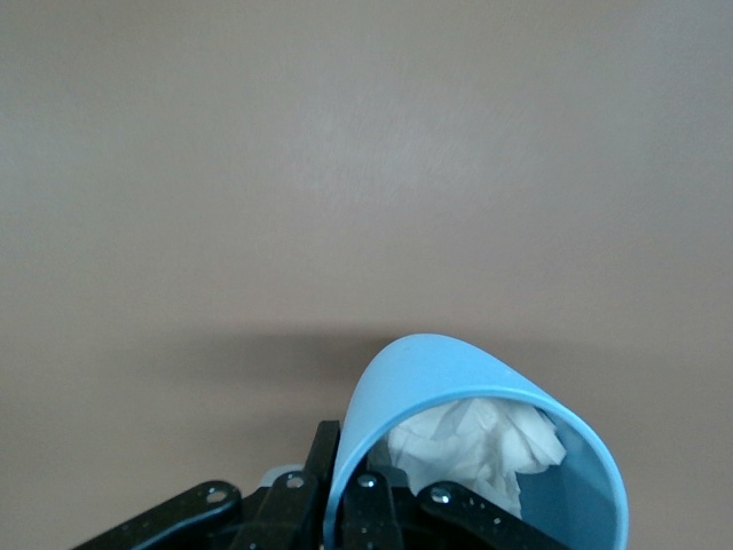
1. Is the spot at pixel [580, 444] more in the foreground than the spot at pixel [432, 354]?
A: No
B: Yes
B
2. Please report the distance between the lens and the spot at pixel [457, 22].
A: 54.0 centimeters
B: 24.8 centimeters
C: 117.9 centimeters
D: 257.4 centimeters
B
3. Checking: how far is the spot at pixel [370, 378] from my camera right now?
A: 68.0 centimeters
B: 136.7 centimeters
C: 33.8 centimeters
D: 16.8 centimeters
D
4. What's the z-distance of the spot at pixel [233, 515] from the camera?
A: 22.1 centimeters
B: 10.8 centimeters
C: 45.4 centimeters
B
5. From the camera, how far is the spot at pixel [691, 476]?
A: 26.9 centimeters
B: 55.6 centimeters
A
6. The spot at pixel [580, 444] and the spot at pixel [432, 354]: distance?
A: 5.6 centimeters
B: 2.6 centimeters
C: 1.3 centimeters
A
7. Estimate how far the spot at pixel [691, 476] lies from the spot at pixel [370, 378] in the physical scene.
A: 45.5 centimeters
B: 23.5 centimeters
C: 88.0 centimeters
B
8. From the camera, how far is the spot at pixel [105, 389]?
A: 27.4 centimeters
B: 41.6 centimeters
A
